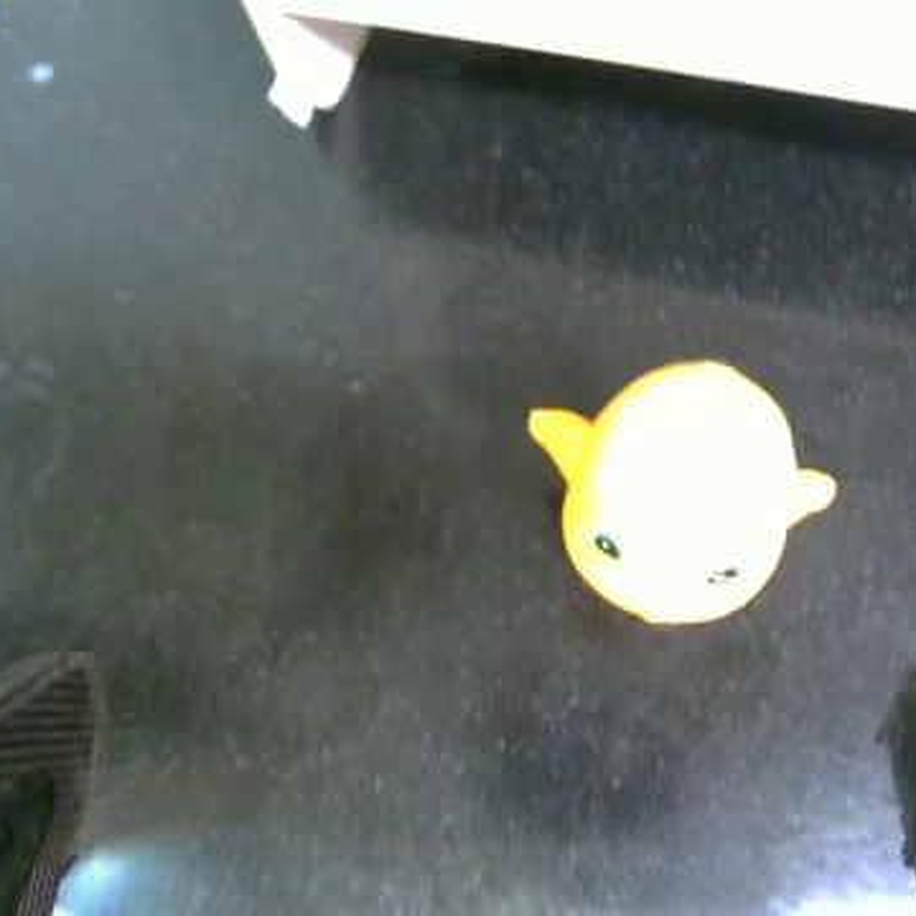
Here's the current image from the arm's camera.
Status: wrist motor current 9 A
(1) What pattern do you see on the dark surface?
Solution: The dark surface is covered in small, pale speckles.
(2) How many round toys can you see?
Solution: Just one.
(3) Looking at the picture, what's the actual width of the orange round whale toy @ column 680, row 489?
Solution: 0.067 meters
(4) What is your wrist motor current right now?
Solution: My wrist motor current is 9 A.
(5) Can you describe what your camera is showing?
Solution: I see a round yellow-orange toy with eyes on a dark speckled surface, with part of a white object at the top and dark gripper tips at the lower edges.
